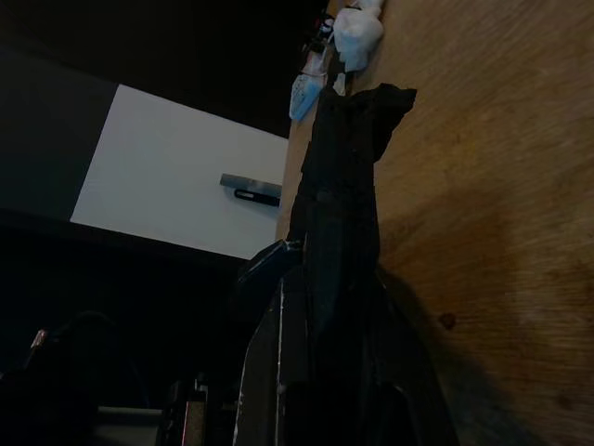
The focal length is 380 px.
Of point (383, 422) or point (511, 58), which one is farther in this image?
point (511, 58)

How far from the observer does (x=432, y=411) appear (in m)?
0.060

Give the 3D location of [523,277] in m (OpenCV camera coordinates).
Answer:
(0.094, 0.025, 0.156)

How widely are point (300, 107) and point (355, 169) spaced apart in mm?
578

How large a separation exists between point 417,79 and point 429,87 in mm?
24

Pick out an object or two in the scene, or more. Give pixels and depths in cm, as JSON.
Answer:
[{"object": "black rubber", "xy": [344, 186], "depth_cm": 8.2}]

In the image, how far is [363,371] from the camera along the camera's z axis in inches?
2.70

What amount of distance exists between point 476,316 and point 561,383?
0.148ft

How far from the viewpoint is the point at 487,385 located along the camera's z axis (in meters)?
0.159

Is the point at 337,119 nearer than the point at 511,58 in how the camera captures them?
Yes

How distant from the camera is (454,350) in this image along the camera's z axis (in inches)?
7.14

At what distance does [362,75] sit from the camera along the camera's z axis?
404 mm

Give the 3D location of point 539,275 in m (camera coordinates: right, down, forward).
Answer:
(0.097, 0.023, 0.150)

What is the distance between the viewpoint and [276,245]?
0.406 feet

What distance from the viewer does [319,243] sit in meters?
0.075

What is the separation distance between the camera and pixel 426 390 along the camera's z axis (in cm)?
6.3

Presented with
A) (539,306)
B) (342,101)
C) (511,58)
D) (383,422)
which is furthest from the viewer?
(511,58)

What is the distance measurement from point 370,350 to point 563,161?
0.137 meters
